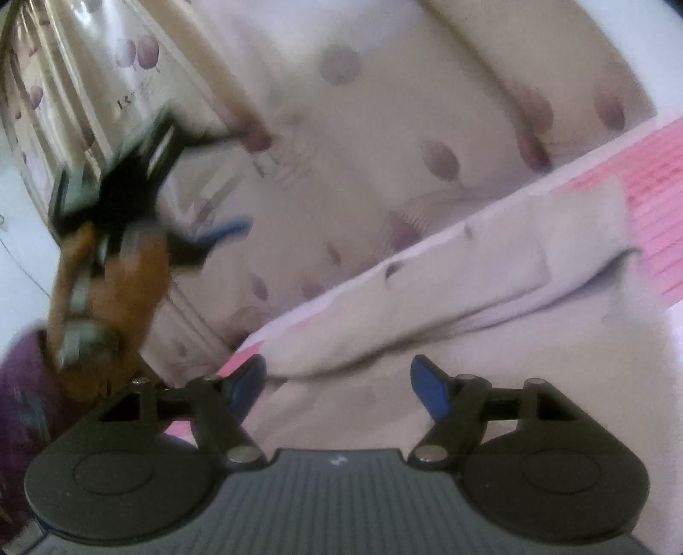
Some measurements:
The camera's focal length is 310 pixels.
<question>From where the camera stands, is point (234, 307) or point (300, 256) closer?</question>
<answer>Point (300, 256).</answer>
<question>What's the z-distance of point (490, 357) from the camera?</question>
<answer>20.1 centimetres.</answer>
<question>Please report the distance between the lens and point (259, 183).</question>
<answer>61.1 centimetres.</answer>
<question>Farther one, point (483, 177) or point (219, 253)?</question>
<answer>Point (219, 253).</answer>
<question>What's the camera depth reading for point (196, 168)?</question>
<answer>64.0 centimetres.</answer>
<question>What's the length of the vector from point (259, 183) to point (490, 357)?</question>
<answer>55.2 centimetres.</answer>
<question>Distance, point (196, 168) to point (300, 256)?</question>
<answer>32.0 centimetres.</answer>
